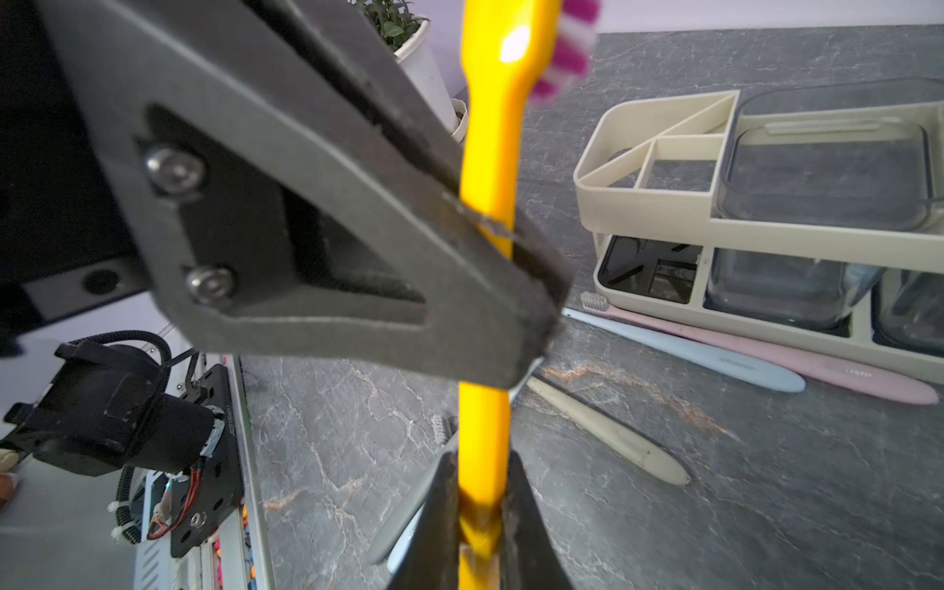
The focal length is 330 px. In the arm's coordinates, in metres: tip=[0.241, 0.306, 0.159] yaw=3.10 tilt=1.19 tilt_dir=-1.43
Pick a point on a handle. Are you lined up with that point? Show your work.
Handle: at (484, 423)
Where the gripper would land if lowered straight down: (573, 532)
Error right in the picture ≈ 0.015 m, after correcting for the viewing angle (in raw pixels, the point is left of the landing spot)
Error up in the picture ≈ 0.002 m
Picture right, in the arm's axes = (cos(yaw), sin(yaw)) = (cos(3.10), sin(3.10)) = (-0.999, 0.042)
Picture up, in the arm's axes = (-sin(yaw), cos(yaw)) = (-0.042, -0.999)
Move = error right · picture right + error up · picture up = 0.015 · (-0.999, 0.042) + 0.002 · (-0.042, -0.999) = (-0.015, -0.001) m
New position = tip + move = (0.241, 0.306) + (-0.015, -0.001) = (0.226, 0.305) m
Length of the move = √((-0.015)² + (-0.001)²) = 0.015 m
Lined up (within 0.02 m)? 0.015 < 0.02, so yes
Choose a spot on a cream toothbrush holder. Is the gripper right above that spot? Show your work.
Cream toothbrush holder: at (591, 204)
Where the gripper would land if lowered straight down: (573, 532)
Error right in the picture ≈ 0.054 m
Error up in the picture ≈ 0.137 m
Picture right, in the arm's axes = (cos(yaw), sin(yaw)) = (cos(3.10), sin(3.10)) = (-0.999, 0.042)
Picture up, in the arm's axes = (-sin(yaw), cos(yaw)) = (-0.042, -0.999)
Move = error right · picture right + error up · picture up = 0.054 · (-0.999, 0.042) + 0.137 · (-0.042, -0.999) = (-0.060, -0.135) m
New position = tip + move = (0.241, 0.306) + (-0.060, -0.135) = (0.181, 0.171) m
Length of the move = √((-0.060)² + (-0.135)²) = 0.148 m
Lined up (within 0.02 m)? 0.148 ≥ 0.02, so no
